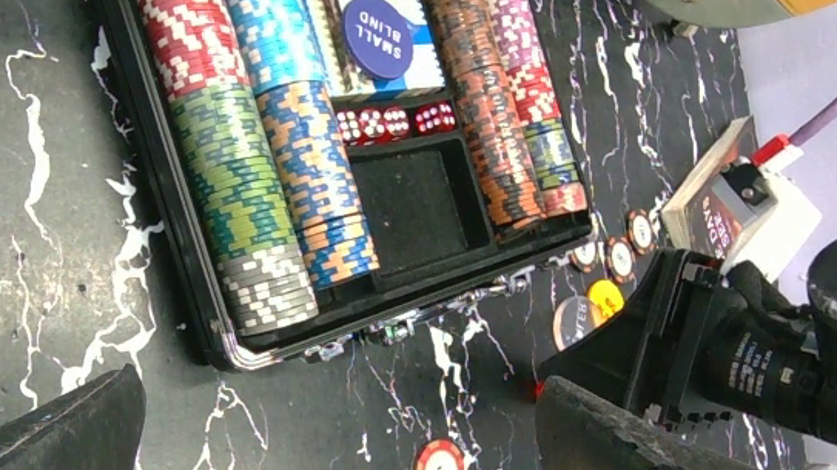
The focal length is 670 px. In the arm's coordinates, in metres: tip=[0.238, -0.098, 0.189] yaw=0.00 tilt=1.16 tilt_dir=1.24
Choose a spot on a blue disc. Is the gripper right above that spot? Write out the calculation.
Blue disc: at (379, 36)
Where the gripper would land: (91, 398)
Offset right in the image: about 0.127 m
Offset up in the image: about 0.197 m
Image right, in the arm's axes = (cos(yaw), sin(yaw)) = (cos(0.00), sin(0.00)) = (1.000, 0.000)
Image up, in the arm's axes = (-sin(yaw), cos(yaw)) = (0.000, 1.000)
Move = offset right * image right + offset up * image up = 0.127 * (1.000, 0.000) + 0.197 * (0.000, 1.000) = (0.127, 0.197) m
New position = tip + move = (0.238, -0.098) + (0.127, 0.197) = (0.365, 0.099) m
Distance to move = sqrt(0.127^2 + 0.197^2) = 0.234 m
Lined up (within 0.02 m)? 0.234 >= 0.02, so no
